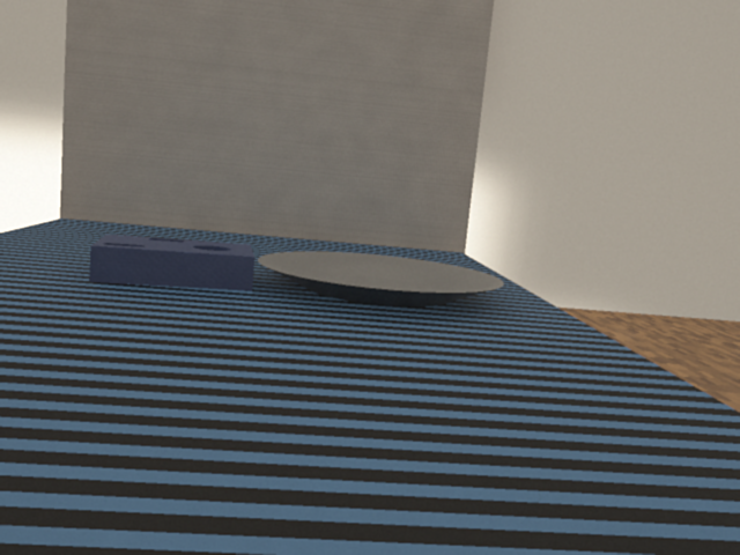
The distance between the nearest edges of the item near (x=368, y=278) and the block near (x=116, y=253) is 6 millimeters.
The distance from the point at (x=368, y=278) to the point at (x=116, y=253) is 285 millimeters.
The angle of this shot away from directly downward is 82°.
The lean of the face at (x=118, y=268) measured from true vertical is 0°.
